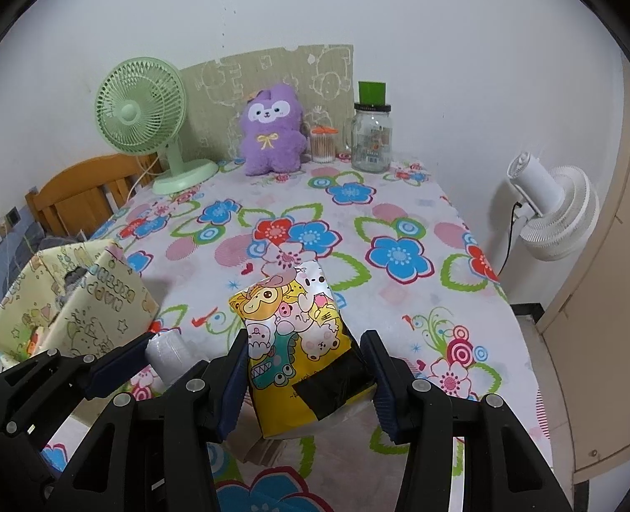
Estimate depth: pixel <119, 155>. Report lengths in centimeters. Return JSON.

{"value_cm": 57}

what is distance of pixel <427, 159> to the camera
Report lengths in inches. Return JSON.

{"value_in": 24}

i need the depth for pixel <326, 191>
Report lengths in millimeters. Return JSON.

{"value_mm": 435}

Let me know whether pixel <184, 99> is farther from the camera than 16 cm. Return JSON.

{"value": true}

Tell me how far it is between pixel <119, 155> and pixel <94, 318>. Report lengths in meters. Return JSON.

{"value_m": 0.70}

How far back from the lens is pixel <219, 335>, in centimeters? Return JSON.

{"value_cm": 22}

